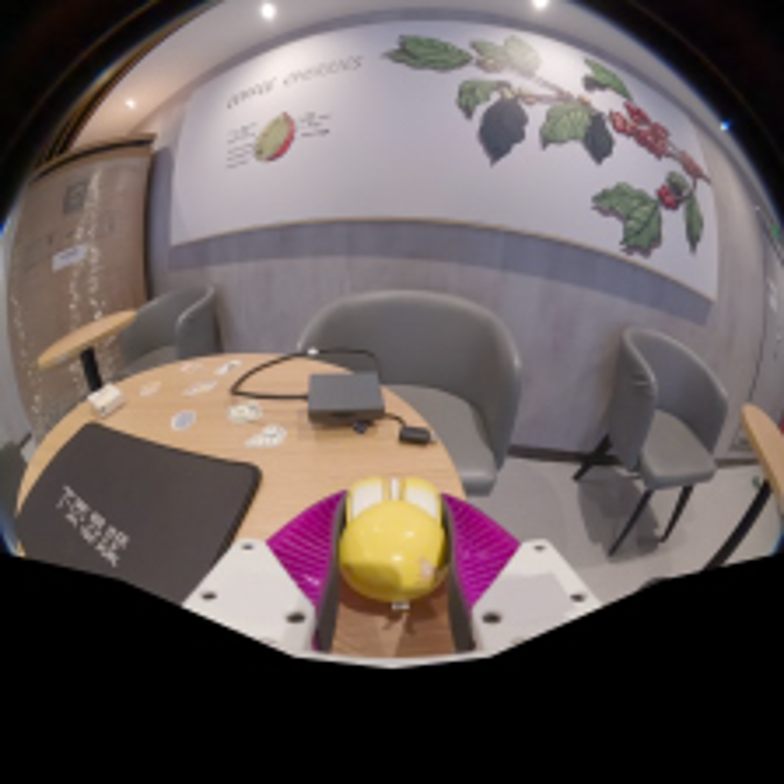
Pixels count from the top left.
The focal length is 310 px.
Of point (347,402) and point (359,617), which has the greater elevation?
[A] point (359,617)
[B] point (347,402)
[B] point (347,402)

